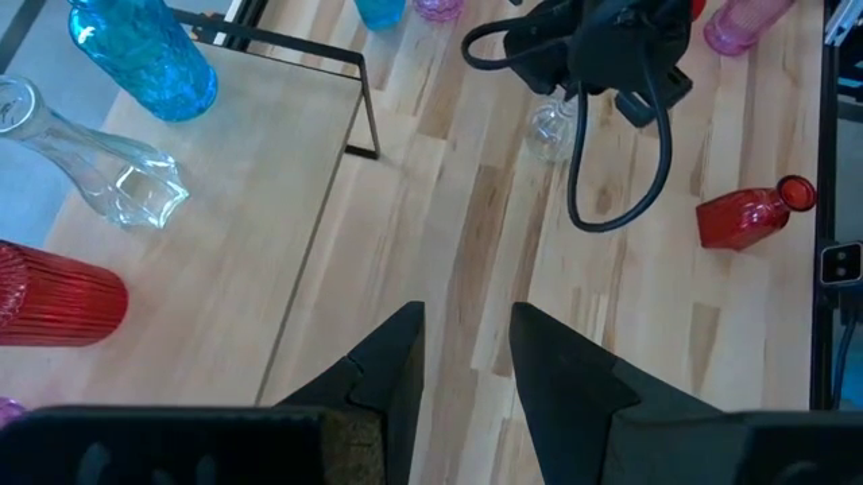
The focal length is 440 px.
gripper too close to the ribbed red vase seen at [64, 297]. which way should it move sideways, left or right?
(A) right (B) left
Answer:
A
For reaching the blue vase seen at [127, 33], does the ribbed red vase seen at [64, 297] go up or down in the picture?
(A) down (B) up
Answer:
B
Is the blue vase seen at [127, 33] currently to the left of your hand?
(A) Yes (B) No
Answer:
A
